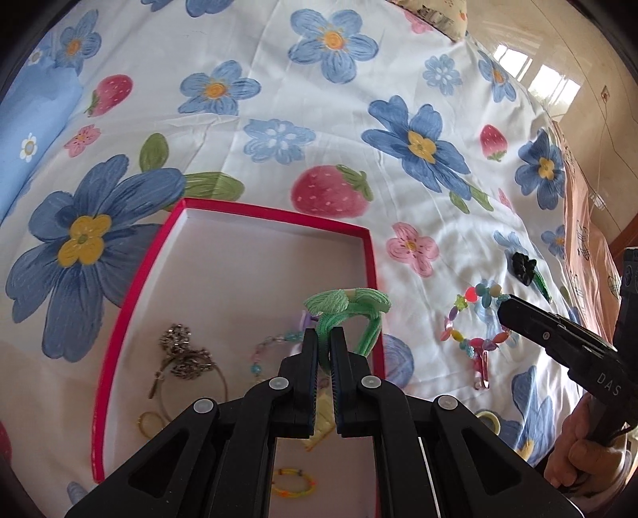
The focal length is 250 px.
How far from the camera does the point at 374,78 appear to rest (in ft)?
1.208

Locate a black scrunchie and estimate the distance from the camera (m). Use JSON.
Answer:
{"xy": [522, 267], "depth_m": 0.345}

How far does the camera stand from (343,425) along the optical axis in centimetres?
6.5

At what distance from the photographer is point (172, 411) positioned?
0.138m

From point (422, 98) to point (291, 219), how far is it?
45.2 centimetres

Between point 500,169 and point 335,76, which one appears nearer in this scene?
point 335,76

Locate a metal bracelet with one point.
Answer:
(184, 355)

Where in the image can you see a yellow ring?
(489, 417)

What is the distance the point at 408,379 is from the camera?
0.657 feet

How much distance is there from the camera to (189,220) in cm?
24.0

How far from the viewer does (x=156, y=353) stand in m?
0.159

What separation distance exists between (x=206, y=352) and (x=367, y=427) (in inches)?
6.02

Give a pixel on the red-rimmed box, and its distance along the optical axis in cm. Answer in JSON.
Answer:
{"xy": [275, 217], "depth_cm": 25.5}

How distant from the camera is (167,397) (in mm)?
142

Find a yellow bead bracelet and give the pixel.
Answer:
[293, 484]

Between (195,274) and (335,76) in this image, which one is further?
(335,76)

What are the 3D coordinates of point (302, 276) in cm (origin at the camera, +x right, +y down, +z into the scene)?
(-2.0, 0.3, 24.1)

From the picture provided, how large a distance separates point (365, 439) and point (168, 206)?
308 mm

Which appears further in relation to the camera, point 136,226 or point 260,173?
point 260,173

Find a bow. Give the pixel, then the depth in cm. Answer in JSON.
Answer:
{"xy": [351, 305], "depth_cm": 12.8}

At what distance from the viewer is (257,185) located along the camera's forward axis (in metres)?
0.305

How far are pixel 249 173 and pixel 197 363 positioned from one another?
0.838ft

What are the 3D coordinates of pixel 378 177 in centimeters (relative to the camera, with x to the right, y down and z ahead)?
(8.6, -14.9, 35.7)
